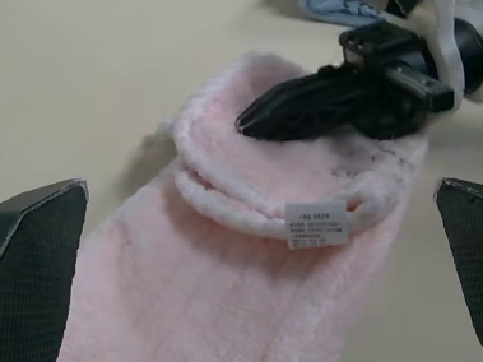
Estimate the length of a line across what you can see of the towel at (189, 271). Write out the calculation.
True span ≈ 11.5 cm
Edge pixels: (96, 231), (345, 340)
Span in the image = sqrt((345 - 96)^2 + (340 - 231)^2) = 272 px
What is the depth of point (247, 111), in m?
0.29
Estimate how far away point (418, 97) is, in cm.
25.9
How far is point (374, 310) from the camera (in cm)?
20.2
